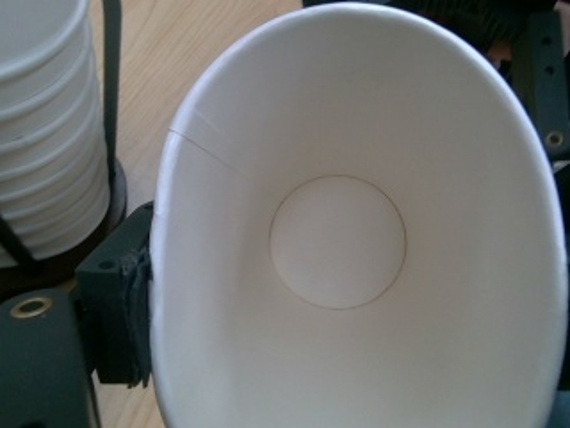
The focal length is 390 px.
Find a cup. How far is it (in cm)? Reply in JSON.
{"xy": [339, 232], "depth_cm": 13.0}
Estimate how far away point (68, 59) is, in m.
0.123
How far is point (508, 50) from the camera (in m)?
0.143
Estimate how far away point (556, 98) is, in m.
0.130
